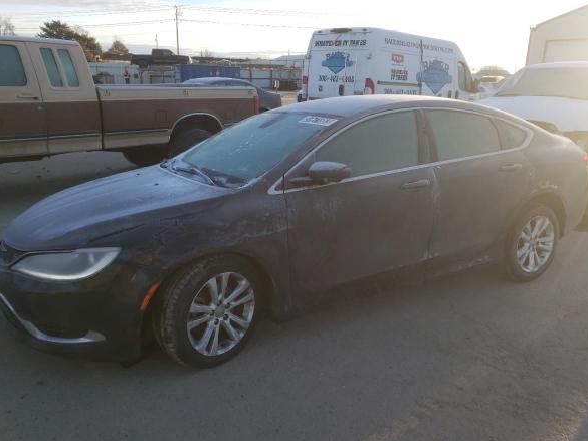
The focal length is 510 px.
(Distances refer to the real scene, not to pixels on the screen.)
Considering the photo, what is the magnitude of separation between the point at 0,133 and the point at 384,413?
6372 millimetres

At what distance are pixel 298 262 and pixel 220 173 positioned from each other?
831 millimetres

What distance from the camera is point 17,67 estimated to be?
687 centimetres

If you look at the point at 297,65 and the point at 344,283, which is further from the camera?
the point at 297,65

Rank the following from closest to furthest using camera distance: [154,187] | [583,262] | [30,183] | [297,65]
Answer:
[154,187] < [583,262] < [30,183] < [297,65]

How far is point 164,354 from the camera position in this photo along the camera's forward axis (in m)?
3.26

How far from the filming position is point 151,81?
3467 centimetres

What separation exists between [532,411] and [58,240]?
2.79 m

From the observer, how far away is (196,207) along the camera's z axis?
9.77ft

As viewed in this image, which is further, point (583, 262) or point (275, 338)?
point (583, 262)

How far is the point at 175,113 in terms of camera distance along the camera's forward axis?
8.33m

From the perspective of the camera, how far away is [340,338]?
11.5 feet

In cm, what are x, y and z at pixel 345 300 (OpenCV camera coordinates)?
(36, 56, 353)

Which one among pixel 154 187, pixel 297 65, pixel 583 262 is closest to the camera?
pixel 154 187

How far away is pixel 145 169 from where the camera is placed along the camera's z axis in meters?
4.02

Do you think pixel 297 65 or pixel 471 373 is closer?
pixel 471 373

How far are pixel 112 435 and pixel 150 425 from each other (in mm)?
190

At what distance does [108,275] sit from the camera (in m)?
2.72

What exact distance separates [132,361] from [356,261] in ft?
5.14

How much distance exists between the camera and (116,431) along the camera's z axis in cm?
257

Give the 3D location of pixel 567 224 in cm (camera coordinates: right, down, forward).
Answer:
(254, 4, 475)

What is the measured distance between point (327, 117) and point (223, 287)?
144 cm

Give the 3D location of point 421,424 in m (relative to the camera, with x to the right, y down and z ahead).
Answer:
(0.67, 1.07, 2.65)
